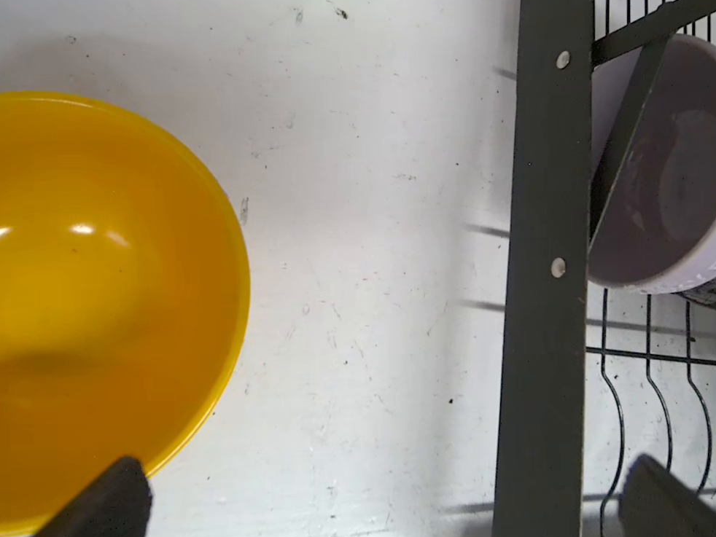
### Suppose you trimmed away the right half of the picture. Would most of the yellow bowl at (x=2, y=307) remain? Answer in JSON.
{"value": "yes"}

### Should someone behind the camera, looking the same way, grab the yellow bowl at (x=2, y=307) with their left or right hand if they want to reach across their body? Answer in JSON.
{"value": "right"}

